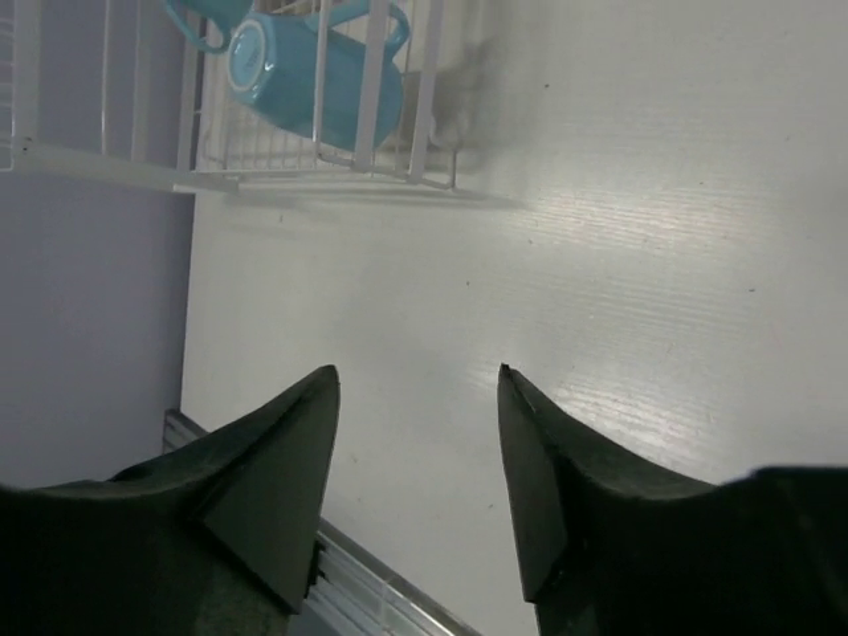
[request] What about the blue mug seen at (272, 62), within 520 millimetres of the jaw tips? (yes/no)
[reply] Yes
